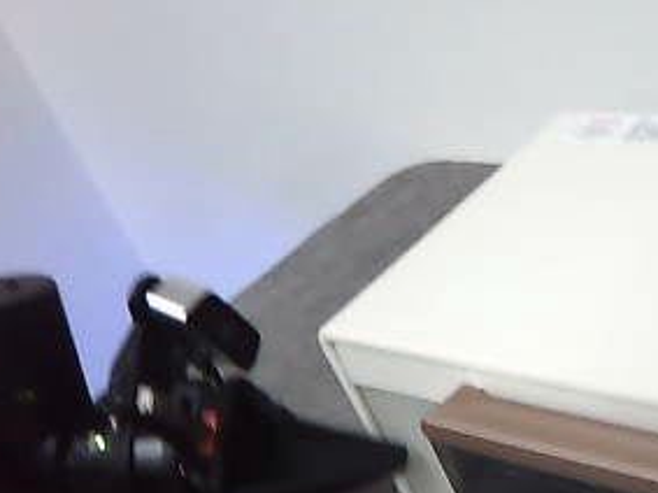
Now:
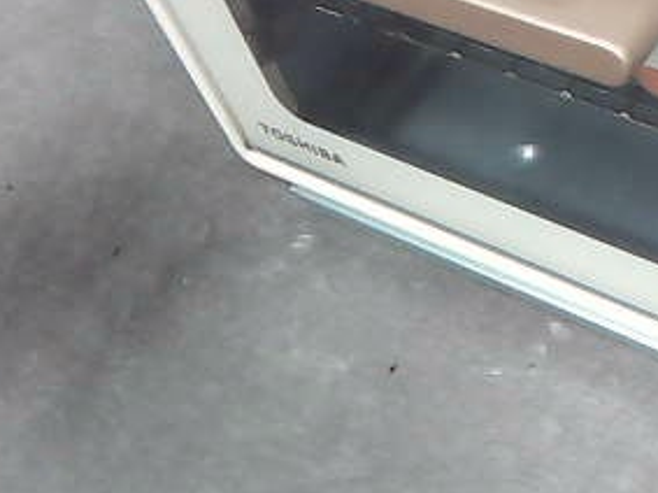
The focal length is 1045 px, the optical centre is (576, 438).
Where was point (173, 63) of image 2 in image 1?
out of view
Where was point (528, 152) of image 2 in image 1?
out of view
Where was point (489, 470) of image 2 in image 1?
out of view
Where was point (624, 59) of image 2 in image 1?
out of view
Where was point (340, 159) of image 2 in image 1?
out of view
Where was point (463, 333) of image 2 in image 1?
out of view
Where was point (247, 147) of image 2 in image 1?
out of view
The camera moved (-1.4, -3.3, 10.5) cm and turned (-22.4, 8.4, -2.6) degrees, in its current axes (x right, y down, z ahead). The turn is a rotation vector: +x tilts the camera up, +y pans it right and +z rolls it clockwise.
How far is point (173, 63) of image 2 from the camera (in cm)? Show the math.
Match in image 1: out of view, so can't triangulate
Depth ≈ 51.3 cm
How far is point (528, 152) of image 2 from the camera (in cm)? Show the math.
Match in image 1: out of view, so can't triangulate
Depth ≈ 43.0 cm
